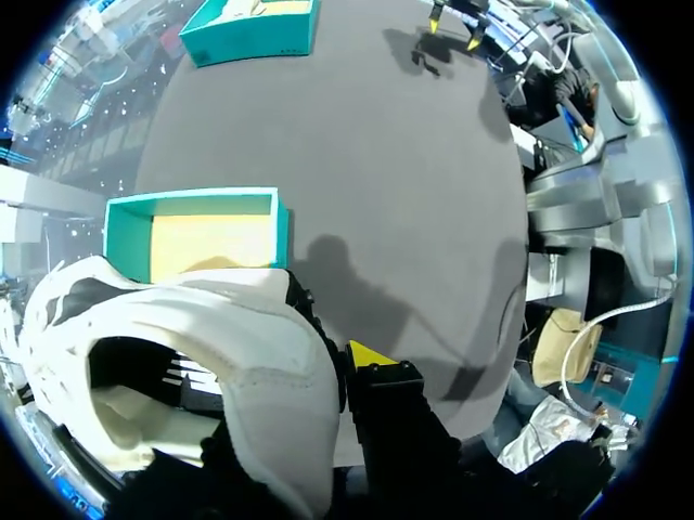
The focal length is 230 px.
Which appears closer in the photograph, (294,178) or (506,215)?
(294,178)

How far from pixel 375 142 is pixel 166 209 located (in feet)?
1.34

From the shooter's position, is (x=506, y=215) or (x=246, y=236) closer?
(x=246, y=236)

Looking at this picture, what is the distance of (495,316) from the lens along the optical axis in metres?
0.46

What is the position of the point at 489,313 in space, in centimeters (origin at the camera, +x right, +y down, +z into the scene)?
(35.9, 13.0, 45.5)

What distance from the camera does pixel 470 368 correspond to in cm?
45.2

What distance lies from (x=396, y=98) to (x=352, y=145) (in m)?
0.18

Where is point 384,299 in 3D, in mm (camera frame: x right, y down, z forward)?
(83, 75, 418)

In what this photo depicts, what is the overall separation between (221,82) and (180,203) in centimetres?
34.1

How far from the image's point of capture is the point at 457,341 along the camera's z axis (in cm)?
44.3

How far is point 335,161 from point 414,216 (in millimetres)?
183

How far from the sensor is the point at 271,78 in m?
0.38

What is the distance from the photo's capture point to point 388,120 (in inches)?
16.33

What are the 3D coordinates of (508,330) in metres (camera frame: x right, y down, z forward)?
(0.446, 0.190, 0.467)

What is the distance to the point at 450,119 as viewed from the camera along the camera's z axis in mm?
436

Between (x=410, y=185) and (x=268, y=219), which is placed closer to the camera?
(x=268, y=219)

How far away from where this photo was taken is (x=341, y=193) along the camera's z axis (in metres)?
0.40

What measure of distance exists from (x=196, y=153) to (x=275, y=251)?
312 millimetres

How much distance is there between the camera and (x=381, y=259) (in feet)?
1.36

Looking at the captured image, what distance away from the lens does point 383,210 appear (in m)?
0.41

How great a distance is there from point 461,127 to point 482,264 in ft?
1.12
